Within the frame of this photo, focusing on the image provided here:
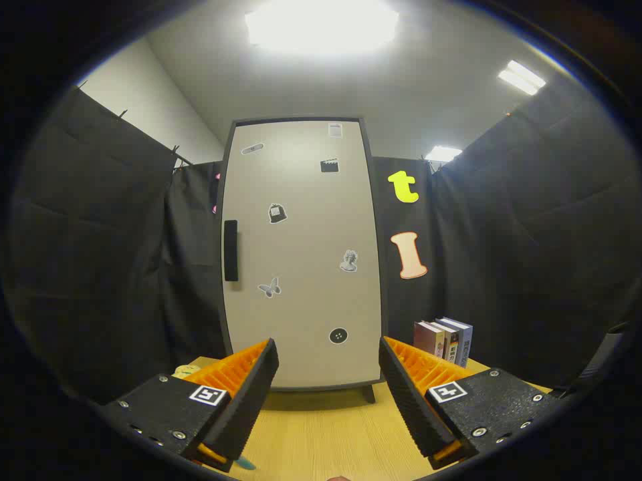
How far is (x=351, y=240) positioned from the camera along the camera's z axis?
1.550 feet

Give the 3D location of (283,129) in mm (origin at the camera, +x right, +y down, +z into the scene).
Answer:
(-102, -339, 510)

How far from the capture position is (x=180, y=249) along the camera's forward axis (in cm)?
113.4

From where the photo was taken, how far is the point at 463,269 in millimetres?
903

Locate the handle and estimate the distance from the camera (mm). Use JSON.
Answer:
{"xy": [230, 250], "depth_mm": 438}

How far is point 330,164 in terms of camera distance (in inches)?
19.65

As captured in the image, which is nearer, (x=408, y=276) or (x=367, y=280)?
(x=367, y=280)

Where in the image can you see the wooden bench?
(325, 435)

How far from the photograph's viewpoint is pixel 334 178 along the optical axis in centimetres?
49.4

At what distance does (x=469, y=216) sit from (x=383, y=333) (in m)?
0.817

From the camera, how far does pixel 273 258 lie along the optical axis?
1.493ft

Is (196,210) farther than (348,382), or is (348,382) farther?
(196,210)

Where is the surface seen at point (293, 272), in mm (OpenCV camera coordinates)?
(-59, 76, 453)

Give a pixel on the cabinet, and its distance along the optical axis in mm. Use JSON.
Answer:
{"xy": [301, 254], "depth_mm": 461}

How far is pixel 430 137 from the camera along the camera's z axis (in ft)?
7.785

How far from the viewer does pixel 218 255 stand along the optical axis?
44.4 cm

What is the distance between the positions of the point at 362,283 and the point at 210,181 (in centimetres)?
134.1

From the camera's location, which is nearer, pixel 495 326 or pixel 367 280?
pixel 367 280

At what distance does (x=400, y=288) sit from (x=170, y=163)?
1.968 metres

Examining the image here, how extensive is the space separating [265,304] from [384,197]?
1.231 m
